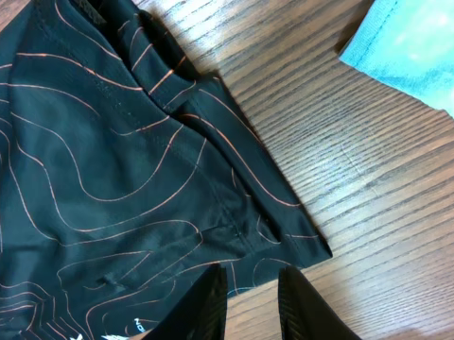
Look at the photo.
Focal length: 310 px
For avoiding the black garment at pixel <120, 188>, which lateral direction is correct for the gripper? right
If the gripper were moved 5 cm forward, would its fingertips stop short of the black garment at pixel <120, 188>? Answer yes or no. yes
